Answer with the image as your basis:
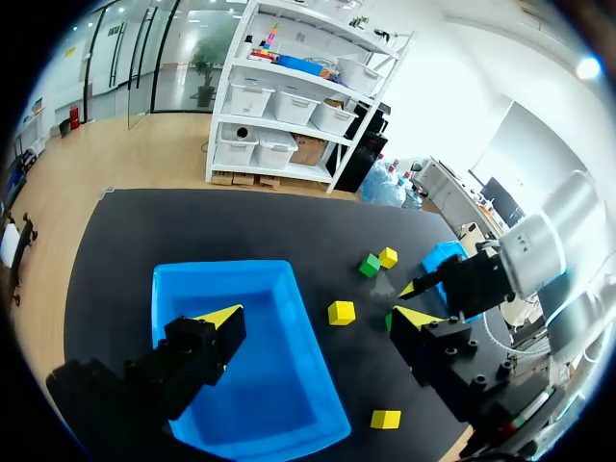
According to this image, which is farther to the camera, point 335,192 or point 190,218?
point 335,192

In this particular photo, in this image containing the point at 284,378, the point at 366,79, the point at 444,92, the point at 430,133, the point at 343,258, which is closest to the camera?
the point at 284,378

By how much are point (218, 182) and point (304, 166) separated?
76.6 cm

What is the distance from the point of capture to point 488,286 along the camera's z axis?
18.8 cm

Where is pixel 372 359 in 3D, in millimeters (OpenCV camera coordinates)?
(87, 199, 273)

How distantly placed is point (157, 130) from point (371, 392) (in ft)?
9.32

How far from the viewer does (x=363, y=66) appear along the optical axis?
1044 millimetres

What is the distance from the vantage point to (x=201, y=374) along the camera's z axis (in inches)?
2.12

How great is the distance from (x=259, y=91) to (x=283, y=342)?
1334mm

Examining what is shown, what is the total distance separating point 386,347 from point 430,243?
1.426ft

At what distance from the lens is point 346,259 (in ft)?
1.31

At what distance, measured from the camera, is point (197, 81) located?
1.74 meters

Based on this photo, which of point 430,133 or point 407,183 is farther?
point 430,133

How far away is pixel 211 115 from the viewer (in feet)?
7.26

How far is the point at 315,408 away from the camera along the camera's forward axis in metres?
0.19

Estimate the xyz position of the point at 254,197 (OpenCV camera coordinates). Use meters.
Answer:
(-0.133, -0.079, 0.410)

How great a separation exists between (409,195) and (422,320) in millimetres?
1875

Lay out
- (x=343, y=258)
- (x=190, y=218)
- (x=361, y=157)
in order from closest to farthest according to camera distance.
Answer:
(x=190, y=218) → (x=343, y=258) → (x=361, y=157)

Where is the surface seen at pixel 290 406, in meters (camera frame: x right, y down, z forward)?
(-0.034, 0.216, 0.186)

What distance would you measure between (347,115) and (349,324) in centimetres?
148.4

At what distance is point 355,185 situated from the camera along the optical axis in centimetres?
199.2

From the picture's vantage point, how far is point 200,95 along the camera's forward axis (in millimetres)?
1914

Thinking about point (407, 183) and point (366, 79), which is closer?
point (366, 79)
